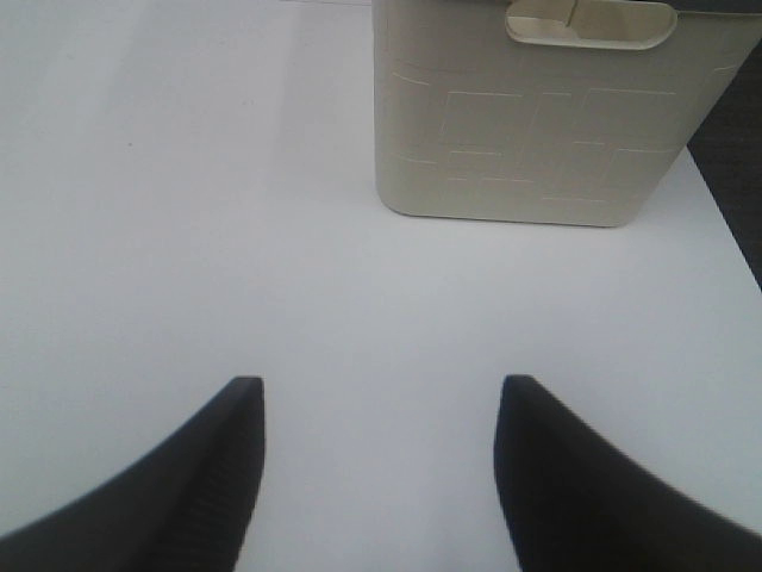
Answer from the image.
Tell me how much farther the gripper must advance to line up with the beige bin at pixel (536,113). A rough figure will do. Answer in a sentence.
The gripper's remaining advance to be level with the beige bin is 10 inches.
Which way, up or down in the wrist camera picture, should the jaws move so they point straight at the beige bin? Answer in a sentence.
For pointing at the beige bin, the required shift in the wrist image is up.
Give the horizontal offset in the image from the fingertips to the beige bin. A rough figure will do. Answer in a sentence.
To line the gripper up with the beige bin, it needs to move 4 inches right.
